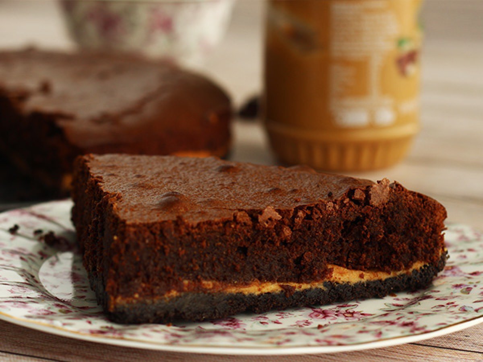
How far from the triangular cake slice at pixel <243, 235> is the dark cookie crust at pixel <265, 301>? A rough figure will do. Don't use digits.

two centimetres

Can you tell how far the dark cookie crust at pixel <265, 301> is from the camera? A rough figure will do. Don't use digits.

thirty-two centimetres

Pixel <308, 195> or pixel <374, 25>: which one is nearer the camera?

pixel <308, 195>

